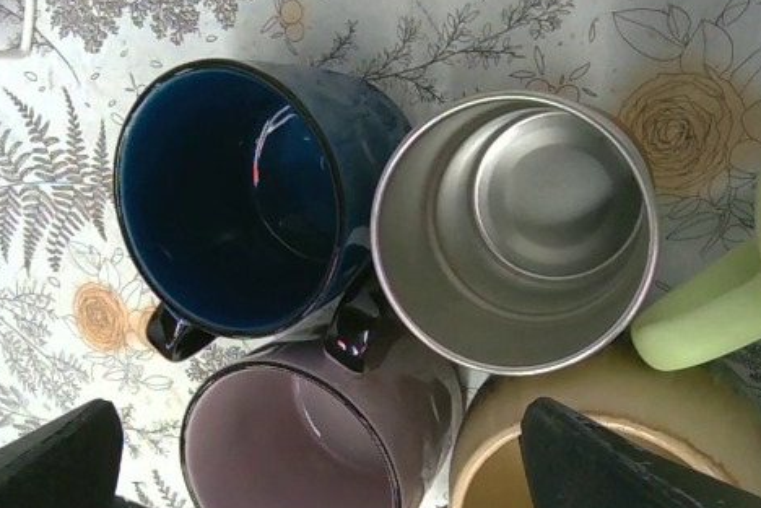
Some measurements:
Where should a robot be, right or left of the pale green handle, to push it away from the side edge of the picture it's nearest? right
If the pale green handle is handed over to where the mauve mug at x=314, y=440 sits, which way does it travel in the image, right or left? left
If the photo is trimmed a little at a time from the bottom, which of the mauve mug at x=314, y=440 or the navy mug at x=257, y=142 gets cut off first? the mauve mug
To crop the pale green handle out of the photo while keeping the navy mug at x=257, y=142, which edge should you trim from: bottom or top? bottom
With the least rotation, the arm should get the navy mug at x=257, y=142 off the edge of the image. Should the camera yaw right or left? right
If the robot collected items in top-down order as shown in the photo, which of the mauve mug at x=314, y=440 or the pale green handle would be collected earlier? the pale green handle
